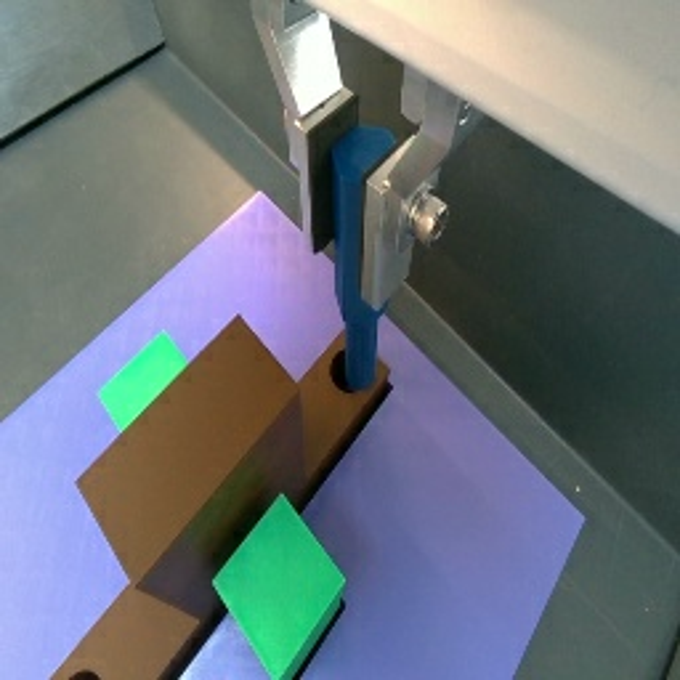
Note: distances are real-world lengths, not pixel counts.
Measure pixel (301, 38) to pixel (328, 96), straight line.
0.015m
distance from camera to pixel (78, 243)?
0.318m
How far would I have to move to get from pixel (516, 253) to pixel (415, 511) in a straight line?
0.135m
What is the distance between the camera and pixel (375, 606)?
0.176m
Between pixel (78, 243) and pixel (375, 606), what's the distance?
0.294m
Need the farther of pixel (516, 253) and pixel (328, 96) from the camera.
pixel (516, 253)
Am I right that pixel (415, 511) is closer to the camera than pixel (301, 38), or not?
nope
